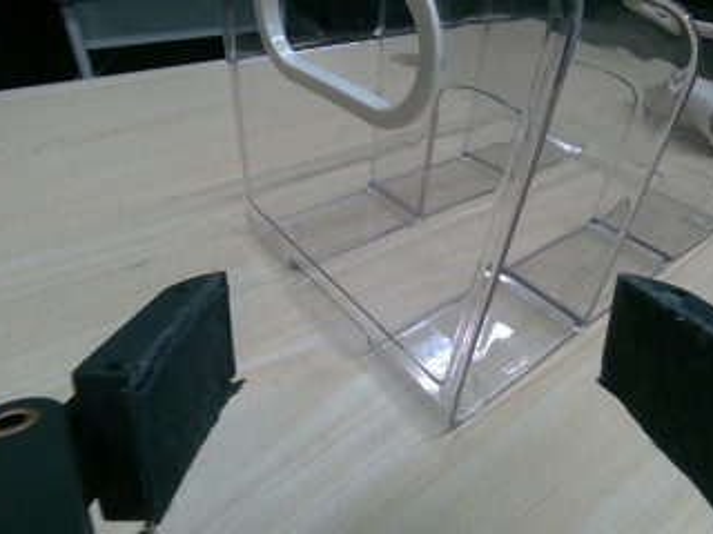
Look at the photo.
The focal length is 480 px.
From the lens, pixel (406, 105) is about 12.2 cm away.
Pixel (477, 205) has a depth from the camera of 27.9 cm.
Pixel (366, 483) and pixel (36, 119) differ in depth, and the closer of them is pixel (366, 483).
Relative to the camera, pixel (157, 423) sits at a depth of 6.8 cm.
Checking pixel (81, 116) against pixel (74, 63), the farther from the camera turns out to be pixel (74, 63).
Measured in 3D, the distance from pixel (366, 483) to pixel (406, 105) is 11.2 cm.
